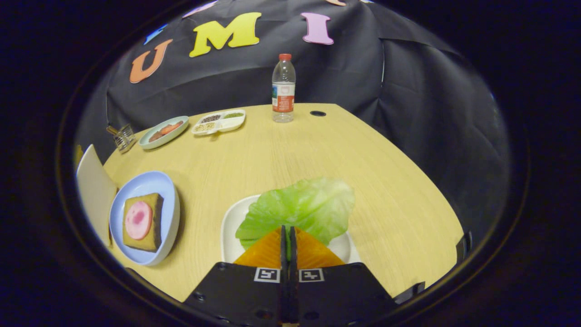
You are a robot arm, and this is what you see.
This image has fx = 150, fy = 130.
### How far does pixel [214, 130] lie from the point of view of this shot in m? Leave out the unit.
0.335

### Please tell me the depth of the white tray at [229, 231] as seen from the camera. I need it in m. Leave out the unit.
0.148

### What's the camera depth reading for pixel [357, 111] in m? Leave out the unit.
0.757

### Does pixel [261, 150] lie farther from the camera than pixel [369, 121]? (yes/no)
No.

### Depth-wise, pixel [323, 118] or pixel [297, 172]: which comes first?
pixel [297, 172]

